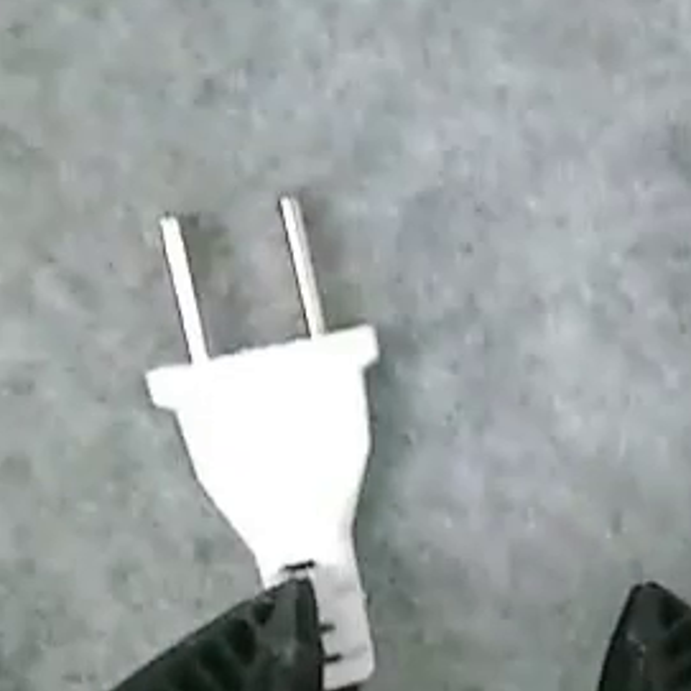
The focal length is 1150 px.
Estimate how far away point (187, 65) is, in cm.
13.1
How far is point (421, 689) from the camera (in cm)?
15.1
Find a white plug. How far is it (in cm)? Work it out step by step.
Position in the image: (276, 416)
Edge pixels: (184, 442), (367, 444)
Apparent span = sqrt((367 - 184)^2 + (444 - 442)^2) = 183 px
Physical span: about 2.2 cm
Distance from the camera = focal length * physical span / apparent span = 1150 * 2.2 / 183 = 13.8 cm
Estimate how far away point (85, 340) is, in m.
0.135
